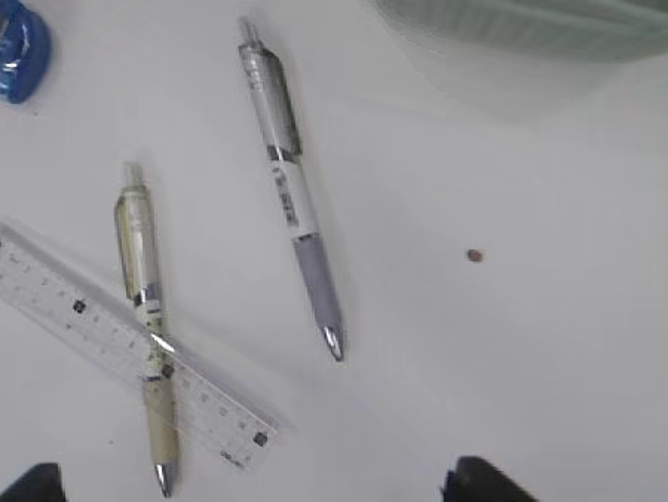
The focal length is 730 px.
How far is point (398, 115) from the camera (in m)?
0.309
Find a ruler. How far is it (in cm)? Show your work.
Location: (95, 323)
Endpoints: (107, 370), (142, 323)
Apparent size = sqrt((142 - 107)**2 + (370 - 323)**2) = 59 px
Physical size ~ 2.8 cm
Depth = focal length * physical size / apparent size = 730 * 2.8 / 59 = 34.6 cm
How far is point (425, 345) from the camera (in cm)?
31.6
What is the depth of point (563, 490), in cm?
31.3
